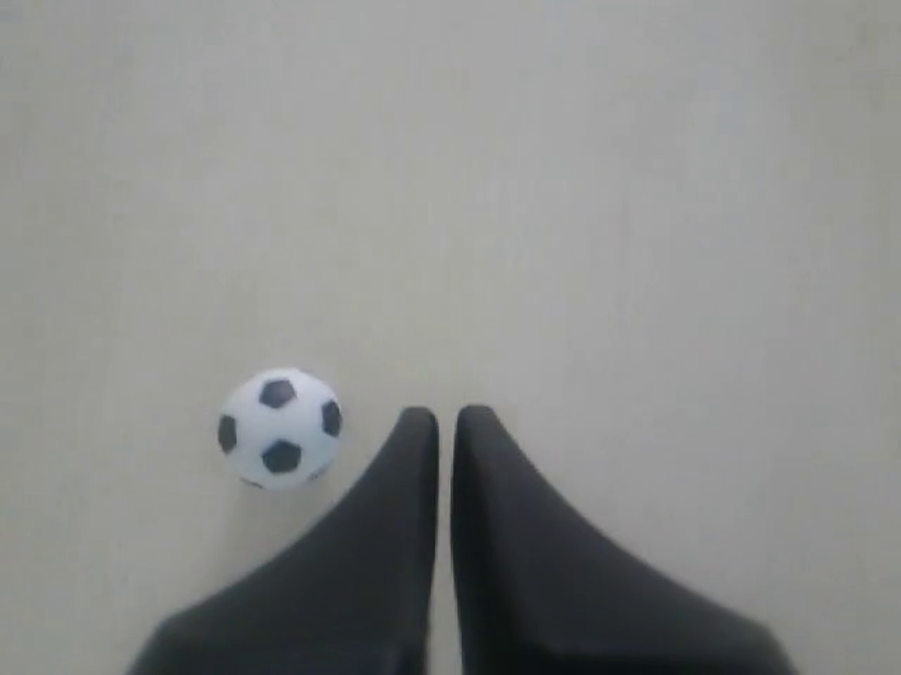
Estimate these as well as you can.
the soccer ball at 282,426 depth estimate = 18.6cm
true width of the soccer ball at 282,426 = 3.3cm
